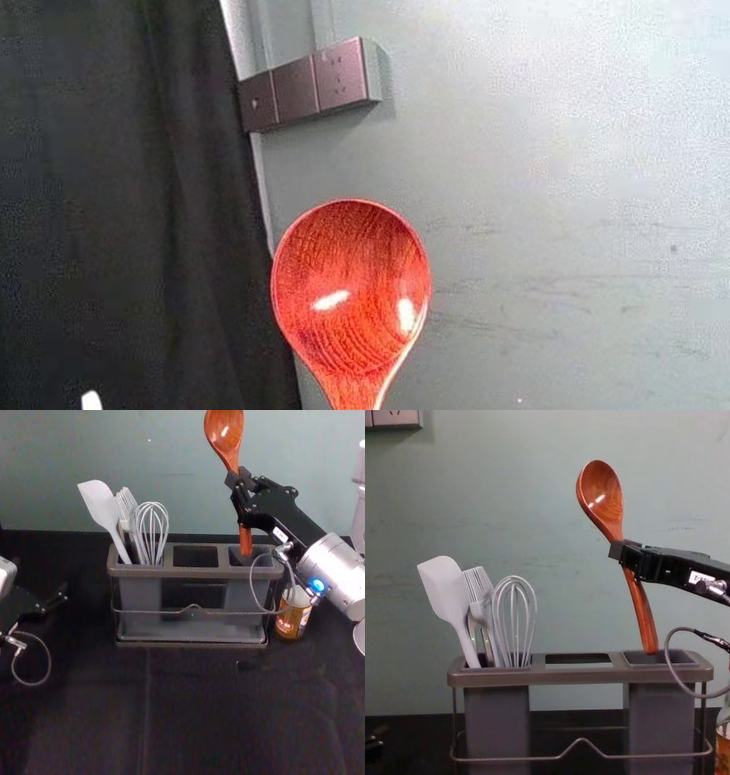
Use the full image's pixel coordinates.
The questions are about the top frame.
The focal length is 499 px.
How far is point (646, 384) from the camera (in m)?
0.58
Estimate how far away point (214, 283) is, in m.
0.89
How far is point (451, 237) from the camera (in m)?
0.70
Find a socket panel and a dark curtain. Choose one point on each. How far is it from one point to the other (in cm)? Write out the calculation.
Socket panel: at (307, 86), depth ≈ 74.8 cm
Dark curtain: at (75, 208), depth ≈ 76.5 cm
Offset in the image plane ≈ 40.4 cm
Depth offset = 76.5 - 74.8 = 1.7 cm
Straight-line distance = sqrt(offset in the image plane^2 + depth offset^2) = sqrt(40.4^2 + 1.7^2) = 40.4 cm
